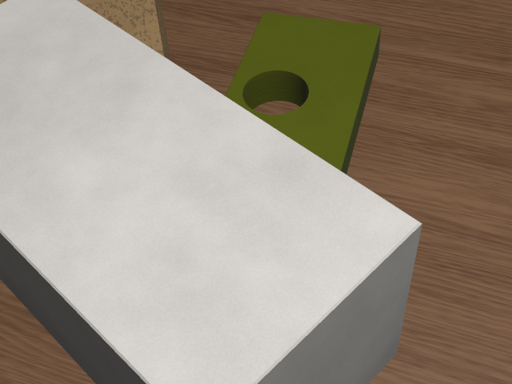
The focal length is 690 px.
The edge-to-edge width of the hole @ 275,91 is 0.042 m.
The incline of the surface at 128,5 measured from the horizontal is 74°.
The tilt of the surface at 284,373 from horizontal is 90°.
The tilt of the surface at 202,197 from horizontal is 0°.
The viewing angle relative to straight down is 41°.
